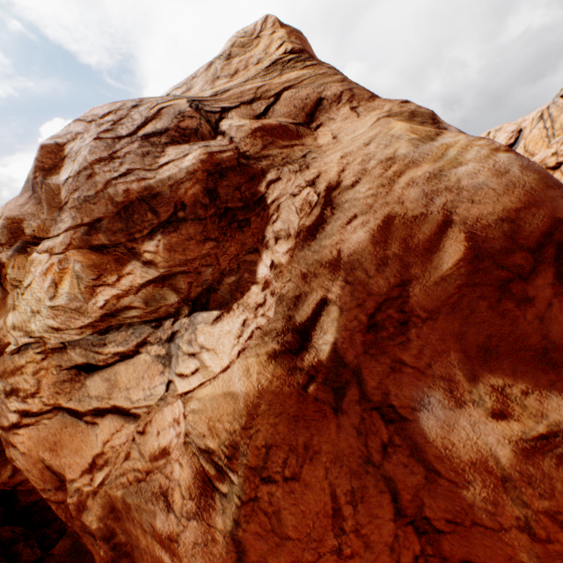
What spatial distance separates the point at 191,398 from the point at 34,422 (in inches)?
231

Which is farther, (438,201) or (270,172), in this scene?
(270,172)

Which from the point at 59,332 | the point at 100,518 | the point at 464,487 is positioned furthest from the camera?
the point at 59,332

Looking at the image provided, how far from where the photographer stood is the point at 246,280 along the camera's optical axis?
8.70 metres

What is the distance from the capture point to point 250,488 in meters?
6.18

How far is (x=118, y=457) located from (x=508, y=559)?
9.45m

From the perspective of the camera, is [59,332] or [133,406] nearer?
[133,406]

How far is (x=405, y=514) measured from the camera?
6340 millimetres

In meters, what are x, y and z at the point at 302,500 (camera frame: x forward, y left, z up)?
(6.14, -0.45, -4.77)

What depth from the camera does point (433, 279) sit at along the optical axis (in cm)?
672

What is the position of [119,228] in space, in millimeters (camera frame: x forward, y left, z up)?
(10148, 5851, 1919)

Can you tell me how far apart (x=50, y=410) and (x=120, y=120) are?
1091 centimetres

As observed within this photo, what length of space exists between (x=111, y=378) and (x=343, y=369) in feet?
22.4

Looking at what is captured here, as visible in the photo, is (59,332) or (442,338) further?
(59,332)

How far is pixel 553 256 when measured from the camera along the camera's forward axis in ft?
20.4

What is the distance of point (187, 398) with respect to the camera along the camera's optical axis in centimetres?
700

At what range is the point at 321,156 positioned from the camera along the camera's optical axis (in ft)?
31.9

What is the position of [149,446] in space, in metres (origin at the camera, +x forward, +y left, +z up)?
(7.34, 3.45, -4.30)

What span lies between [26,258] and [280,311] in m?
10.8

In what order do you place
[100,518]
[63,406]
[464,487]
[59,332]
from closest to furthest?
[464,487] < [100,518] < [63,406] < [59,332]

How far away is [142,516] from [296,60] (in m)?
19.3

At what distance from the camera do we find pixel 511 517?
590 cm

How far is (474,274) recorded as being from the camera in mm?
6492
